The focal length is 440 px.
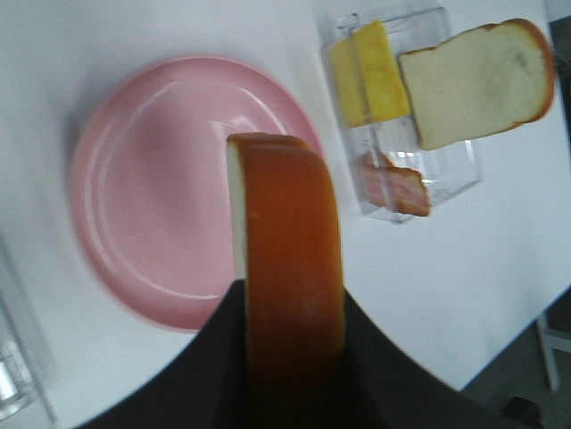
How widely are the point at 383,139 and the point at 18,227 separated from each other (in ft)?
1.111

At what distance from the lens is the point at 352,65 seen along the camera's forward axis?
0.391 meters

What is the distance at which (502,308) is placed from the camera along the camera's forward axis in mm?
579

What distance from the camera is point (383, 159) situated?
404mm

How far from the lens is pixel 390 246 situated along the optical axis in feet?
1.557

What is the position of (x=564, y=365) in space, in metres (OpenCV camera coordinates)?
(1.276, 0.773, 2.019)

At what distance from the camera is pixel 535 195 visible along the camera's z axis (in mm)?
618

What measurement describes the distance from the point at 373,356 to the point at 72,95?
304 mm

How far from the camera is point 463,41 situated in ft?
1.373

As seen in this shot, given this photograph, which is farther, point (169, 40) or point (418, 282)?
point (418, 282)

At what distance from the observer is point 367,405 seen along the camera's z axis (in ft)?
0.231

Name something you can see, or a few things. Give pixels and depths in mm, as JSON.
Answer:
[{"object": "plate", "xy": [153, 206], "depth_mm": 336}]

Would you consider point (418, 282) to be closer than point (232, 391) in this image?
No

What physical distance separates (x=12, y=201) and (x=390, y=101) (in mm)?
290

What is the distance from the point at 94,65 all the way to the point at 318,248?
296 mm

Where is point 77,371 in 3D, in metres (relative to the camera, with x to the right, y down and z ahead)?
(-0.145, 0.124, 0.313)

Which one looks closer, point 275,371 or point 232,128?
point 275,371

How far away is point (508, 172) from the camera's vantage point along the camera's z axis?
0.585 meters
